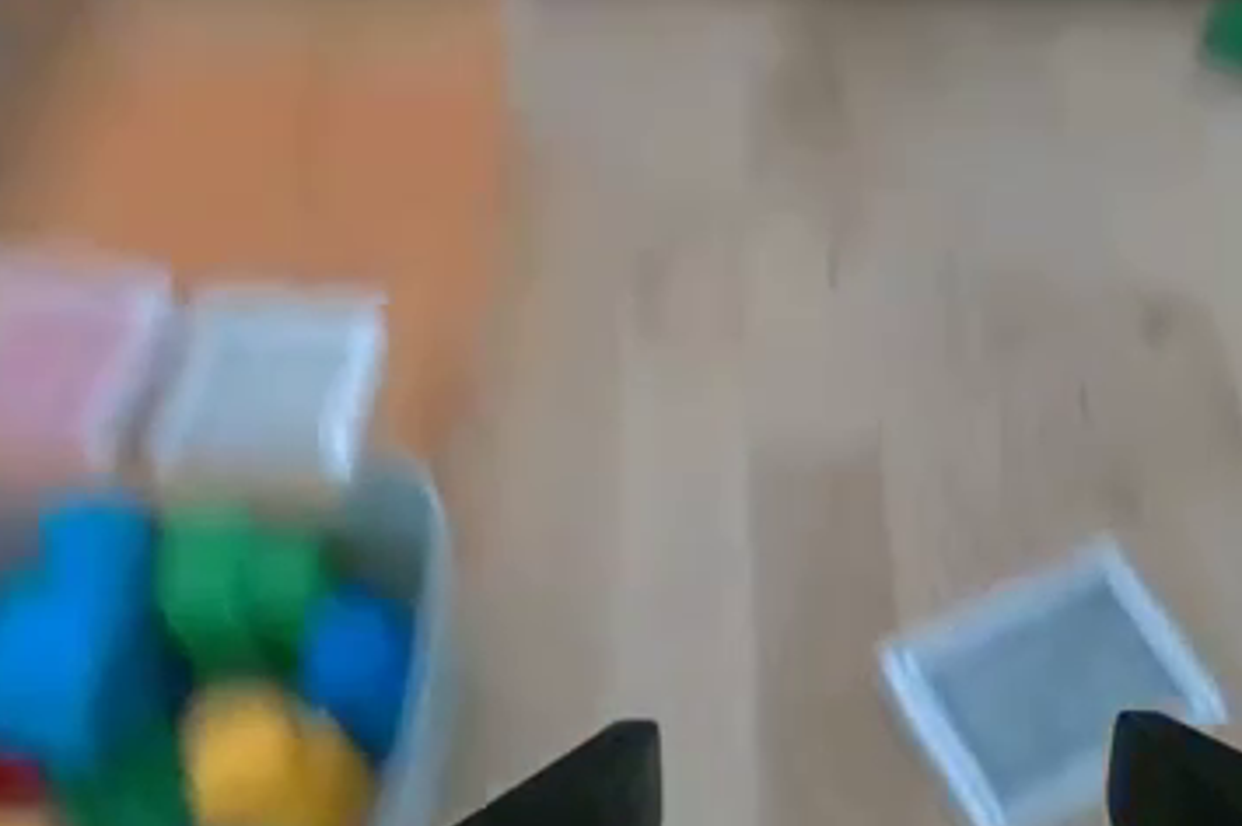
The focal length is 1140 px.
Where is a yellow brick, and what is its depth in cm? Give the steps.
Position in the image: (281, 785)
Edges: (187, 771), (369, 771)
Size in the image = 369 - 187 = 182 px
Actual size ≈ 4.6 cm
Depth = focal length · actual size / size in the image = 1140 · 4.6 / 182 = 28.8 cm
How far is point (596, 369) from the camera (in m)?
0.419
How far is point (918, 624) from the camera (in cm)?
37.6
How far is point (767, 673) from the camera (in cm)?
36.4
